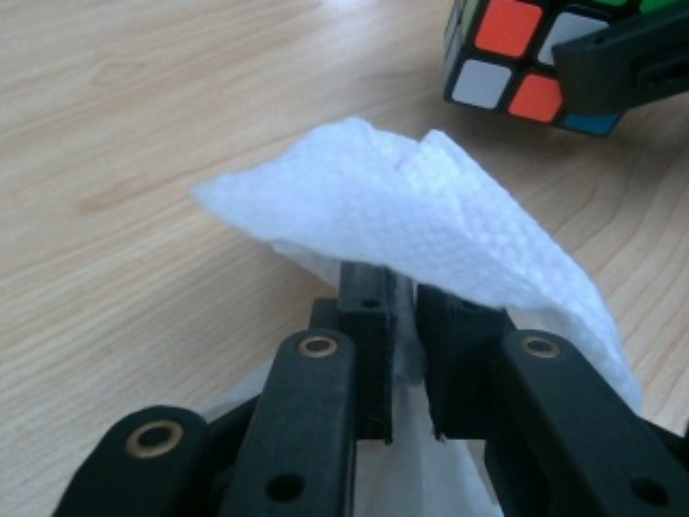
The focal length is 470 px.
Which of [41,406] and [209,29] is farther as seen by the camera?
[209,29]

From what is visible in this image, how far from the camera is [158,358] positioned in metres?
0.120

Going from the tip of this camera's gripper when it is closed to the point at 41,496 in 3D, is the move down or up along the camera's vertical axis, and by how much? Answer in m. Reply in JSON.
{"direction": "down", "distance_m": 0.043}

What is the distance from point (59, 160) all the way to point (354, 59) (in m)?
0.121

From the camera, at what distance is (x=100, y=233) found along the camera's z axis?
13.9cm

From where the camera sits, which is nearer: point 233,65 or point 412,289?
point 412,289

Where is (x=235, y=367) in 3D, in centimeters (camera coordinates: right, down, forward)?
(-2.8, 2.8, 12.0)

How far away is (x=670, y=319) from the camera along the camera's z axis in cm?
14.1

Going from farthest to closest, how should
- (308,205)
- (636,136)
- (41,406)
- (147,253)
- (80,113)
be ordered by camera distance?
(636,136) > (80,113) > (147,253) > (41,406) > (308,205)

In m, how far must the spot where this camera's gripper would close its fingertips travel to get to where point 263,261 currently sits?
0.045

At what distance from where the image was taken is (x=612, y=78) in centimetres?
12.5

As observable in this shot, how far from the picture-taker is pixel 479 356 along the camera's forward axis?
0.243 feet

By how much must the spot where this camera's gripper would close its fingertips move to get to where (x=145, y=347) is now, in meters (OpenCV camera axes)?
(-0.064, 0.015, 0.008)

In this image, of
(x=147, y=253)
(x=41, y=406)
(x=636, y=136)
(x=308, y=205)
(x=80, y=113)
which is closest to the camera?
(x=308, y=205)

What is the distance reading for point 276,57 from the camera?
0.647ft

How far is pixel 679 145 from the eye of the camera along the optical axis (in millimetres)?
190

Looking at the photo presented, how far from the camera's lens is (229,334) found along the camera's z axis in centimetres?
12.5

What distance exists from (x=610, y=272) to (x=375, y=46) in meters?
0.137

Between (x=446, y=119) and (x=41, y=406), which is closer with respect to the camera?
(x=41, y=406)

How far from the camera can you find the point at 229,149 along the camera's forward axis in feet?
0.537

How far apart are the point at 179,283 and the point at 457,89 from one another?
4.22 inches

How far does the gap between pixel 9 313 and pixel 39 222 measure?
0.030 metres

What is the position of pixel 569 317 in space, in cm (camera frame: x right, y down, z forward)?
(3.9, 1.0, 7.9)

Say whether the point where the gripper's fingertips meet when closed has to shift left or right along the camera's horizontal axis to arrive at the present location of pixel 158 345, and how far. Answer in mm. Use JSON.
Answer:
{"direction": "left", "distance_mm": 61}

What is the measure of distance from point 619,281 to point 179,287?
135mm

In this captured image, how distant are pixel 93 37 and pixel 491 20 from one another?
158 mm

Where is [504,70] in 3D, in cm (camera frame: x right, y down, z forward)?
(5.1, -6.0, 14.6)
